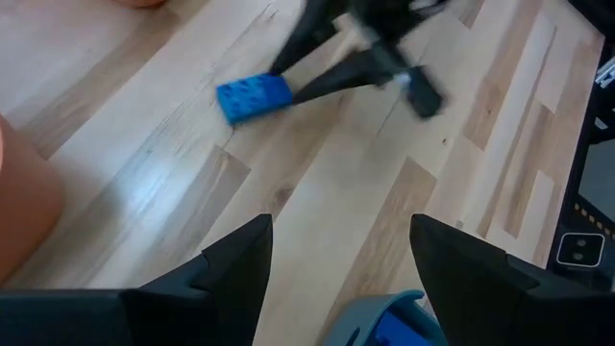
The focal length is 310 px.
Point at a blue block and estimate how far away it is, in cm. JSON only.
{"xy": [252, 98], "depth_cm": 28.0}
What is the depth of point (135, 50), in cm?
27.4
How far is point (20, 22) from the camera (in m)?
0.249
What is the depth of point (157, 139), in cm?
26.6
